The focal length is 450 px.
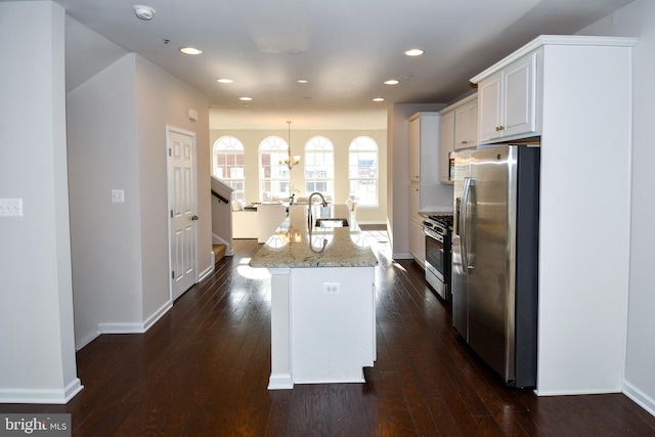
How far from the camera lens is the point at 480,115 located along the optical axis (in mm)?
3832

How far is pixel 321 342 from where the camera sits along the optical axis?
10.3 ft

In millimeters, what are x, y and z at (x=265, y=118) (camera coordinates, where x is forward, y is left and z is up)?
(9648, 1317, 2134)

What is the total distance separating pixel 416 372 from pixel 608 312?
135cm

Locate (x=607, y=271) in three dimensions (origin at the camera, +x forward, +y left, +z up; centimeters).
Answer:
(297, -183, -35)

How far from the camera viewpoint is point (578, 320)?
9.74ft

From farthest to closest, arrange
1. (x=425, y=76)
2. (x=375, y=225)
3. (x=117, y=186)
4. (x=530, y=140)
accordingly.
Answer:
(x=375, y=225), (x=425, y=76), (x=117, y=186), (x=530, y=140)

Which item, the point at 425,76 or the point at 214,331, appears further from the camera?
the point at 425,76

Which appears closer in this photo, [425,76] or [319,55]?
[319,55]

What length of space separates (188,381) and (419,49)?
3.41m

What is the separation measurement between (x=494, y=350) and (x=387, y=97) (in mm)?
4593

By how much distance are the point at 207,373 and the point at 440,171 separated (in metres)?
4.62

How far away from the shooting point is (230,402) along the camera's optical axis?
9.52ft

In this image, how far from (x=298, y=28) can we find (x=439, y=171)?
3.84 meters

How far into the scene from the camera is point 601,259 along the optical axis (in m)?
2.96

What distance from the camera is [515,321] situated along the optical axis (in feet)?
9.86

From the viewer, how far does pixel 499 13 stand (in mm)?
3230

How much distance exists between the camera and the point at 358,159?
504 inches

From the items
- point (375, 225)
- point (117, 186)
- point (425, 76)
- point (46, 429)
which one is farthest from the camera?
point (375, 225)

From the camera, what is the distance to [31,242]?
2.93 meters

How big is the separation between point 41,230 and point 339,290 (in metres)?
1.98

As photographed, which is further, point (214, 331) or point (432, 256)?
point (432, 256)

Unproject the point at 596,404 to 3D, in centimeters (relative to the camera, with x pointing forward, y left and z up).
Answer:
(286, -170, -118)
